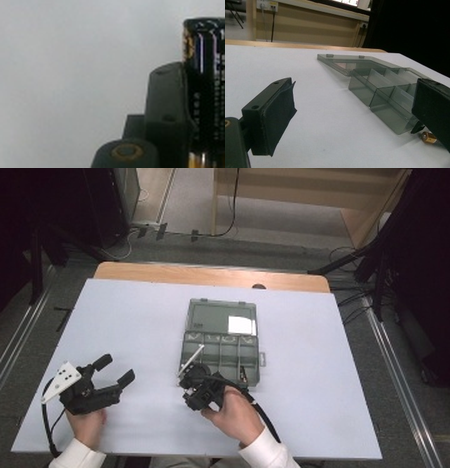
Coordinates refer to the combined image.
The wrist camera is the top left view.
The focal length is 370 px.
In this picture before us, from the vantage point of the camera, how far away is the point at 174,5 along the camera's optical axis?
142 millimetres

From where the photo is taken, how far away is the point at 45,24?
0.521 ft

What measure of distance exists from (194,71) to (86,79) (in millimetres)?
64

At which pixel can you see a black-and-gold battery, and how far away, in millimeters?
(210,85), 96 millimeters

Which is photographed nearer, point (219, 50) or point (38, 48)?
point (219, 50)

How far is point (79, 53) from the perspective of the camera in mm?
154

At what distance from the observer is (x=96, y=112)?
15.2cm

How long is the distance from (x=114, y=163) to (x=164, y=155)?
0.46 inches

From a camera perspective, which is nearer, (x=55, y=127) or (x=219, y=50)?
(x=219, y=50)

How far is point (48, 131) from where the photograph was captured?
0.520 feet

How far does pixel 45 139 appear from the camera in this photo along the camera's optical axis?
0.16 m

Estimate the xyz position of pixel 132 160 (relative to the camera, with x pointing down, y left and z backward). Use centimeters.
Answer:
(1.4, -0.4, -7.0)

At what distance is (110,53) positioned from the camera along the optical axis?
0.15 metres

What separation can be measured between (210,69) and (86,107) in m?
0.07

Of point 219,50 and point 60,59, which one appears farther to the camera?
point 60,59

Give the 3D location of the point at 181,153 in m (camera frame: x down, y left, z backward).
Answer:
(0.014, -0.014, -0.074)

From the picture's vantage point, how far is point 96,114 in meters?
0.15

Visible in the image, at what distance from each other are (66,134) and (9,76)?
0.111 feet
